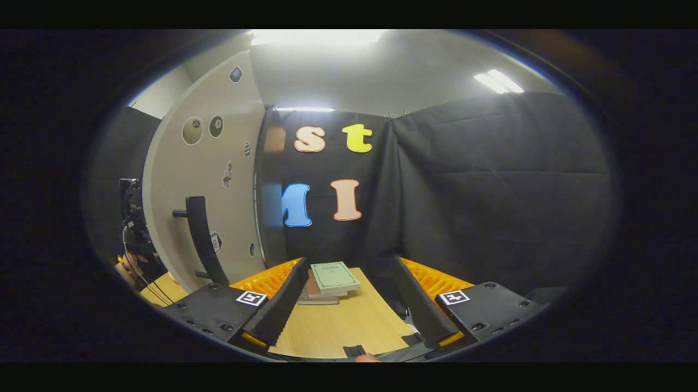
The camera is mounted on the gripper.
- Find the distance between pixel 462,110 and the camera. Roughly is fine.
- 621 millimetres
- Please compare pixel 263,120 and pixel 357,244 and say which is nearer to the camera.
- Pixel 263,120
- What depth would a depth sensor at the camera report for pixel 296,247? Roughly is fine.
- 1005 millimetres
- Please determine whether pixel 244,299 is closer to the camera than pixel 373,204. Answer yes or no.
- Yes
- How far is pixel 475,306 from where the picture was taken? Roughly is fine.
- 60 millimetres
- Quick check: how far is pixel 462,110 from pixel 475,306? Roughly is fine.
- 1008 millimetres
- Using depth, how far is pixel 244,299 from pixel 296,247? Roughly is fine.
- 973 millimetres
